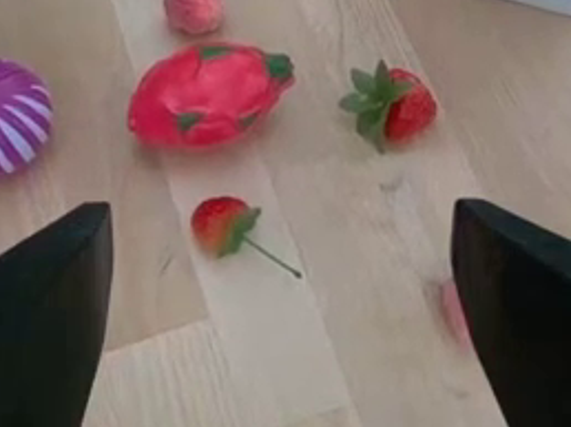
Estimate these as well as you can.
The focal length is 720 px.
The small red strawberry at x=392, y=105 measures 42 millimetres across.
The depth of the pink ball at x=191, y=1 is 353 millimetres.
The pink ball at x=191, y=1 and the small red strawberry at x=392, y=105 are 109 millimetres apart.
